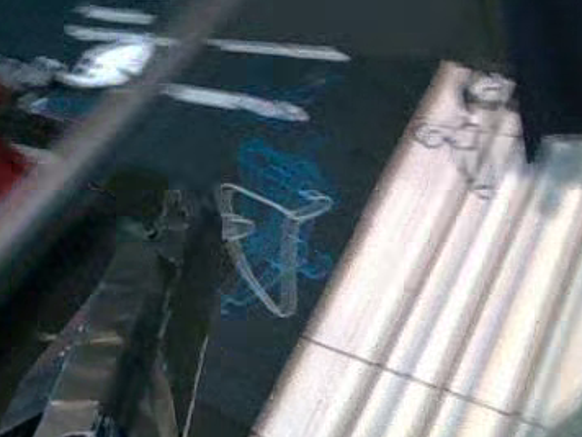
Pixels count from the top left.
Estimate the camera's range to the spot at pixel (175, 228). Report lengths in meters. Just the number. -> 0.090
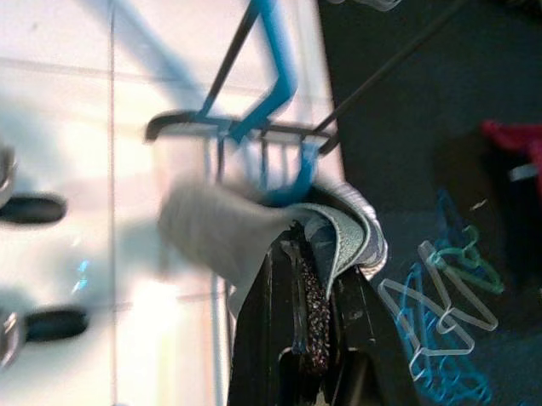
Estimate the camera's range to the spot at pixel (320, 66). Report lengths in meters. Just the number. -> 1.064
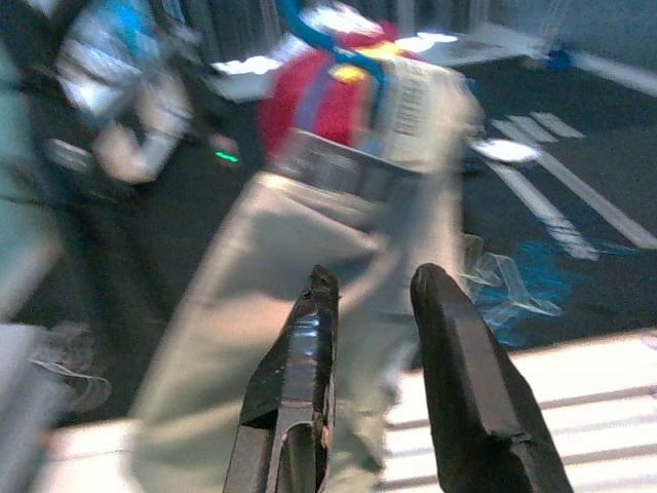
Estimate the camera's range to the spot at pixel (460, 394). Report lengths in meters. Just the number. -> 0.065
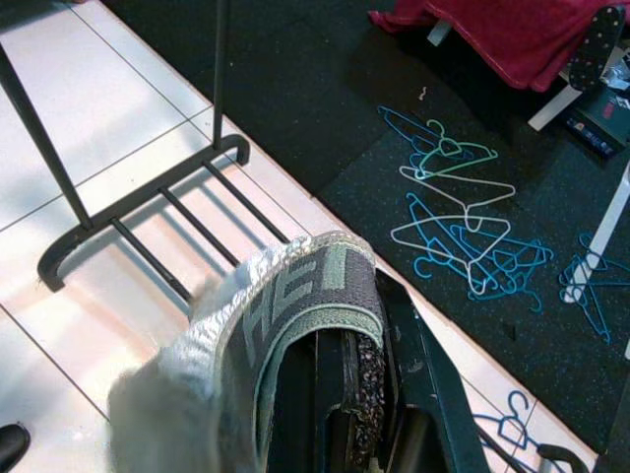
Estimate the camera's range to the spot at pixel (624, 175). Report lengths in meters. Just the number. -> 1.305
